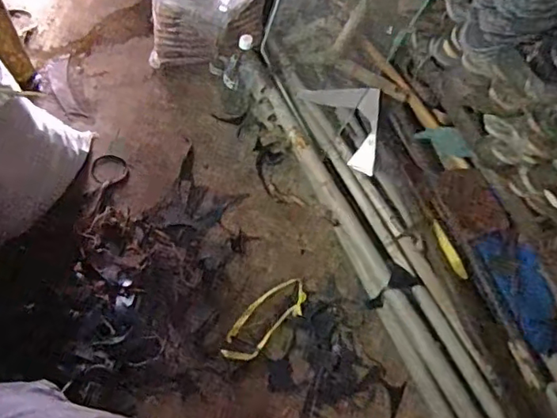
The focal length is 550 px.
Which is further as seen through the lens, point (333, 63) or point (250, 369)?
point (333, 63)

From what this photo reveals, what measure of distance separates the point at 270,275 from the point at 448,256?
0.393m

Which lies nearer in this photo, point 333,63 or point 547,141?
point 547,141

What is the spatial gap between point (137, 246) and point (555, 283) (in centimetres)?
89.2

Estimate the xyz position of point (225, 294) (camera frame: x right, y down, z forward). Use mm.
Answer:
(-136, 201, 1338)

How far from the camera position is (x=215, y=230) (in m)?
1.402

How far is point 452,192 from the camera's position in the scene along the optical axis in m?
1.408

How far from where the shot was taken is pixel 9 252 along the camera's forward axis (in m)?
1.220

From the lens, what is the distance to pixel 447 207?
139.4 centimetres

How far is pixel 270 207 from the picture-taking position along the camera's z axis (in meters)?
1.457

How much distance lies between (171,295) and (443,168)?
728 millimetres

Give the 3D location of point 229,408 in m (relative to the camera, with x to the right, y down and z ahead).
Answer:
(-0.118, 0.426, 1.253)

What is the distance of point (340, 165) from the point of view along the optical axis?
4.614ft

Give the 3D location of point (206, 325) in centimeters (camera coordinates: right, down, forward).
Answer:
(-17.5, 26.7, 130.7)

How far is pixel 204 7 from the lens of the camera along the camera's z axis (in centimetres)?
135.0

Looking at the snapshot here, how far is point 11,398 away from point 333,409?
79.0 centimetres

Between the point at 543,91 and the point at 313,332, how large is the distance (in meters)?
0.690

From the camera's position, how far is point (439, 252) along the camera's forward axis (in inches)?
52.31

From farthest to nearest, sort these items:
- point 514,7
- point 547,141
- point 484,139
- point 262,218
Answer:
point 262,218 > point 484,139 > point 547,141 > point 514,7

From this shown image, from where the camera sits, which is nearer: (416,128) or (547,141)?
(547,141)

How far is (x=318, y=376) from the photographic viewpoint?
52.01 inches

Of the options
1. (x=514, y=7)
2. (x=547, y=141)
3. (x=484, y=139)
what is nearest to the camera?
(x=514, y=7)

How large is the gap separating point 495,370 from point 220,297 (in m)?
0.578
